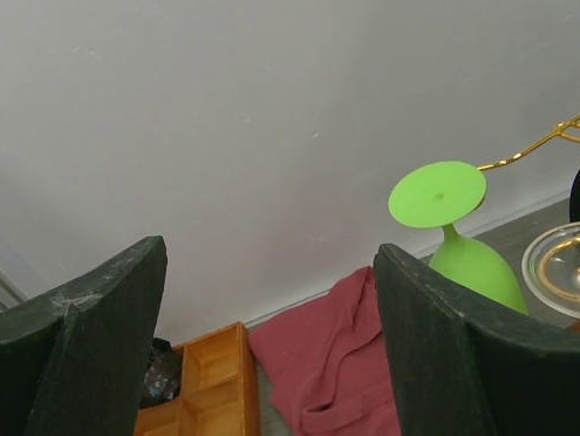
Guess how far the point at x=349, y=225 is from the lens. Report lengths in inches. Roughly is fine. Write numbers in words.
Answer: Twenty-six inches.
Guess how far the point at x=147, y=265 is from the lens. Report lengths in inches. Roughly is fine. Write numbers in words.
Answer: Five inches.
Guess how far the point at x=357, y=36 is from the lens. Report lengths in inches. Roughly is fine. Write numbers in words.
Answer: Twenty inches.
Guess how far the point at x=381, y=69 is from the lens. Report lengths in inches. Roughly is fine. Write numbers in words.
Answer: Twenty-one inches.
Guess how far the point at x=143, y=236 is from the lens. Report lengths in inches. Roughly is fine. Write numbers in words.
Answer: Twenty-four inches.
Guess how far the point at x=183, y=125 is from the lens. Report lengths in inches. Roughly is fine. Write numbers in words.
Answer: Twenty-one inches.
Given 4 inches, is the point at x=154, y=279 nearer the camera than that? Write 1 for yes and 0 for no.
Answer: 0
